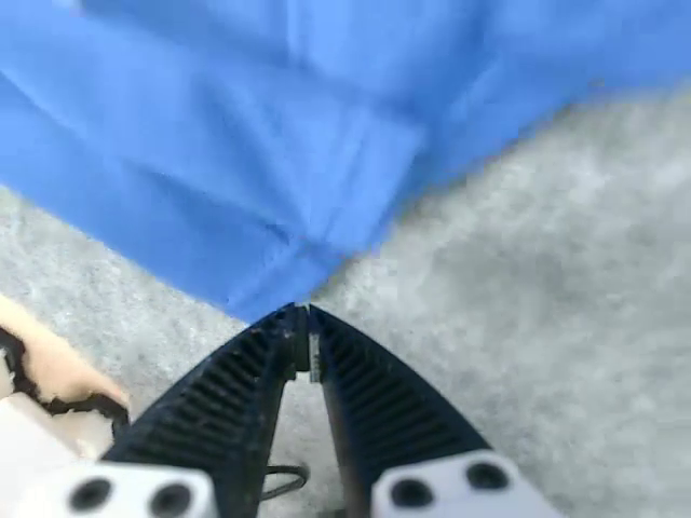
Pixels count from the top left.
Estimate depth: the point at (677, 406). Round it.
From the lens, the point at (677, 406) is about 16 centimeters away.
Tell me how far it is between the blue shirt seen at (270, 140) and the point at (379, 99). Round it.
From the blue shirt seen at (270, 140) to the point at (379, 99) it is 3 centimeters.
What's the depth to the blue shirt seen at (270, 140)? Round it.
The scene depth at the blue shirt seen at (270, 140) is 14 centimeters.
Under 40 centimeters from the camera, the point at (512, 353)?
yes
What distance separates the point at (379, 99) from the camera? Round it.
By my estimate, the point at (379, 99) is 12 centimeters from the camera.
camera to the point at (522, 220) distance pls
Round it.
The point at (522, 220) sits 14 centimeters from the camera.
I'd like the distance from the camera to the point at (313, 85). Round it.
The camera is separated from the point at (313, 85) by 13 centimeters.
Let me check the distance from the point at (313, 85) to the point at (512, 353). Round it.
The straight-line distance between the point at (313, 85) and the point at (512, 353) is 11 centimeters.
